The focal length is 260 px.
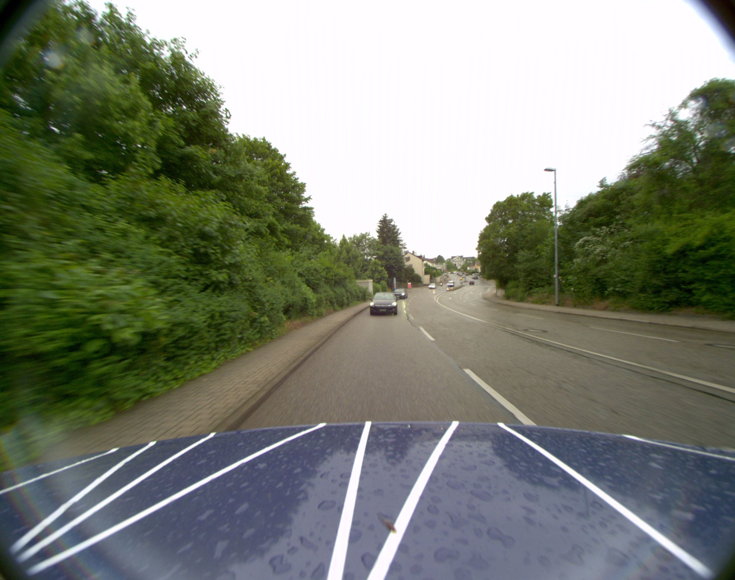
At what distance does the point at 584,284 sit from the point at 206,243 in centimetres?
2160

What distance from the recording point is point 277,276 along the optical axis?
10957 mm

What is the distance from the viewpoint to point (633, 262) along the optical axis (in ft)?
41.1

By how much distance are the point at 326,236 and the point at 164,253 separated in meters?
27.4

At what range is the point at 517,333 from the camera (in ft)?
29.8

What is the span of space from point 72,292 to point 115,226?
8.15 ft

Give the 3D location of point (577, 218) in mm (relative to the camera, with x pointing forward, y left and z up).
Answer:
(19902, -16090, 5755)

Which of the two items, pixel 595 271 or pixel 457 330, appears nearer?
pixel 457 330

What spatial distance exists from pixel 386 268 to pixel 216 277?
152ft

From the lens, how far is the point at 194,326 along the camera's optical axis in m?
4.72

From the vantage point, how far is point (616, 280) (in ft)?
48.7

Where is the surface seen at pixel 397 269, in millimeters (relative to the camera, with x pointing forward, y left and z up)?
(64027, -7174, 5872)

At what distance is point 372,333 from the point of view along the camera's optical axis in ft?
33.1

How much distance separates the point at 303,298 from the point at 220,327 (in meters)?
6.80

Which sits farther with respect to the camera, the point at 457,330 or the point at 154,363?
the point at 457,330

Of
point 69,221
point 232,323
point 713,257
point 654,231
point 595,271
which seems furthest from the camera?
point 595,271

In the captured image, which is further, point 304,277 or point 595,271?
point 595,271

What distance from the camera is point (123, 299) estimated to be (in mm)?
3273

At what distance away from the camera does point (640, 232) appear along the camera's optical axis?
12359 millimetres

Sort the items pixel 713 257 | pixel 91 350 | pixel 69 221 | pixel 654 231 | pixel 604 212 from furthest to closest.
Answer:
pixel 604 212 > pixel 654 231 > pixel 713 257 > pixel 69 221 > pixel 91 350

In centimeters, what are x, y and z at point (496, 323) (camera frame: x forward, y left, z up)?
(1175, -580, -139)

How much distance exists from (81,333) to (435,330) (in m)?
9.18

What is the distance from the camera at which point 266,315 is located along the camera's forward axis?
7772 millimetres
